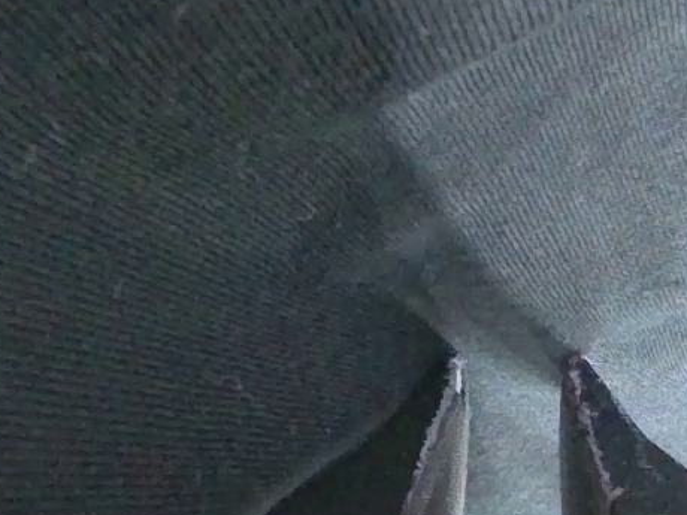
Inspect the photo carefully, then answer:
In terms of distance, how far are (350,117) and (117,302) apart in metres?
0.031

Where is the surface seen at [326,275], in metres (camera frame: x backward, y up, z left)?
(-0.120, -0.002, 0.002)

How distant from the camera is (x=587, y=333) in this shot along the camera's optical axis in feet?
0.486

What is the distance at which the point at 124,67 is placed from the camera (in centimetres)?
9.1

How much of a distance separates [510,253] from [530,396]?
0.037 m

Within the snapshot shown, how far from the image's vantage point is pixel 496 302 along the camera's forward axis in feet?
0.446

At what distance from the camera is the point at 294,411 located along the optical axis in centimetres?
12.9

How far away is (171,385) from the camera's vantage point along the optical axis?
0.116 m

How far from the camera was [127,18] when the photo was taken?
8.8 centimetres

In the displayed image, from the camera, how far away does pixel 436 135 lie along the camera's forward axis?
109mm

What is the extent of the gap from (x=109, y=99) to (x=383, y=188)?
0.033m

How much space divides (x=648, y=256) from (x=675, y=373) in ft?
0.117

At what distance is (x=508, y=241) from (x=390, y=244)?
0.057ft

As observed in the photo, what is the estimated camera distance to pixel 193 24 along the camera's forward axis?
0.293ft

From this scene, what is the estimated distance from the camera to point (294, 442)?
131mm

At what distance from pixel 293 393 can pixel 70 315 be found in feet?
0.109

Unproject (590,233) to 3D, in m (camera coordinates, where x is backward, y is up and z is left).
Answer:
(-0.132, 0.003, -0.035)

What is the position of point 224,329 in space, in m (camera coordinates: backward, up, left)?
(-0.116, -0.008, 0.013)

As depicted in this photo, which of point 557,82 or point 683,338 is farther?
point 683,338
